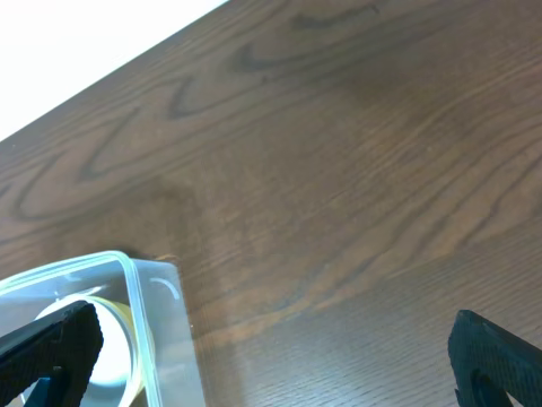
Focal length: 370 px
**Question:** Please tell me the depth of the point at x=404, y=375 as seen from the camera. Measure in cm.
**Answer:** roughly 31.3cm

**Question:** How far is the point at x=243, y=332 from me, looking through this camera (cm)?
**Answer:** roughly 35.6cm

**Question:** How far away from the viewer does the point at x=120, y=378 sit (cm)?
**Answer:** roughly 35.1cm

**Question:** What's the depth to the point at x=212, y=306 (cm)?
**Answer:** roughly 36.8cm

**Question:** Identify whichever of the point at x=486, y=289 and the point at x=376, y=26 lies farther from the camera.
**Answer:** the point at x=376, y=26

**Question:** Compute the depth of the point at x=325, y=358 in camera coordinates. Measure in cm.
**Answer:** roughly 33.2cm

